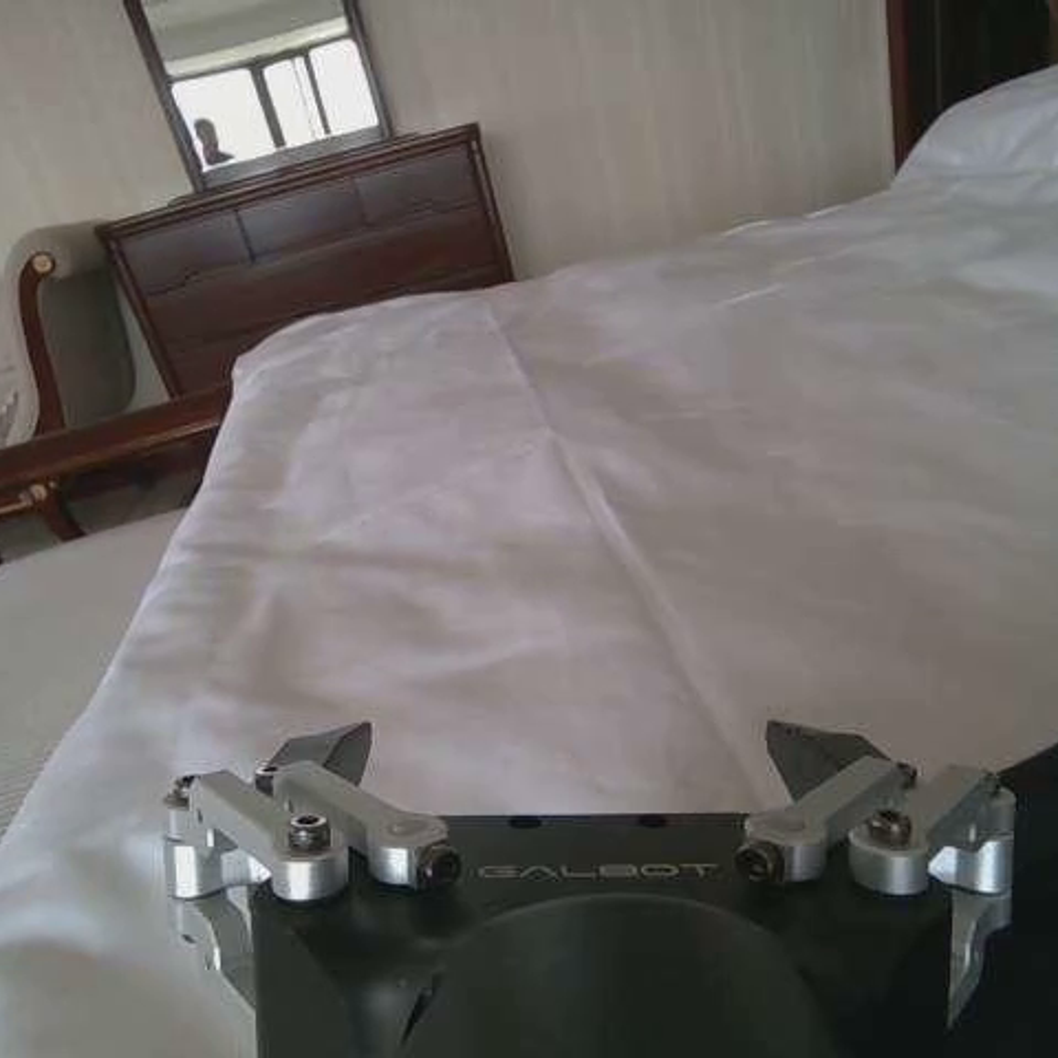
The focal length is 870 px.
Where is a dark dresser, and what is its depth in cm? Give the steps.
Pixel: (391, 219)
Opposite edges: (138, 313), (493, 194)
Apparent size = sqrt((493 - 138)^2 + (313 - 194)^2) = 374 px
Physical size: about 113.1 cm
Depth = focal length * physical size / apparent size = 870 * 113.1 / 374 = 263.1 cm
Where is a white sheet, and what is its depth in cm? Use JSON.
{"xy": [869, 468], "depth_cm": 44.4}
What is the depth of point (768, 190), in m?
3.230
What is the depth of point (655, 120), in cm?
307.9
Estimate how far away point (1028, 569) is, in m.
0.334
